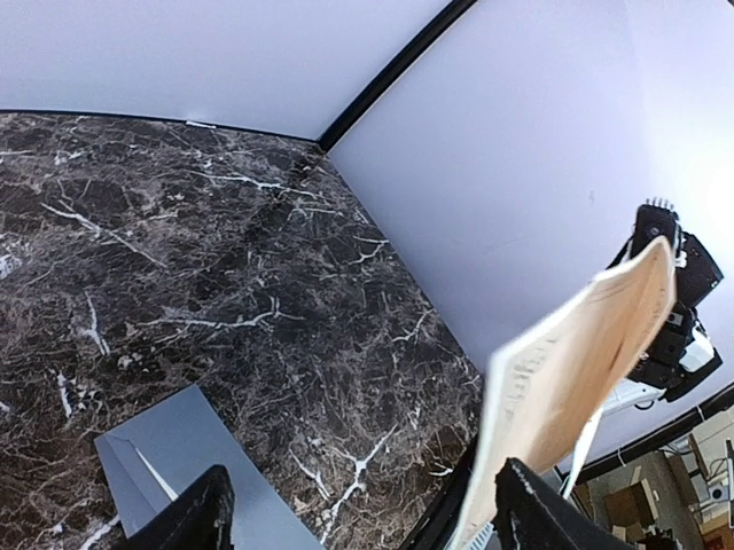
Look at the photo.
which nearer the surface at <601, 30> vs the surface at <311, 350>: the surface at <311, 350>
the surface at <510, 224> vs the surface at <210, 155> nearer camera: the surface at <210, 155>
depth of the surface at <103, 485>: 24 cm
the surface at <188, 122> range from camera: 62 cm
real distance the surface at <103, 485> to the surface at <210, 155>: 51 cm
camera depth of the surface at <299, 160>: 79 cm
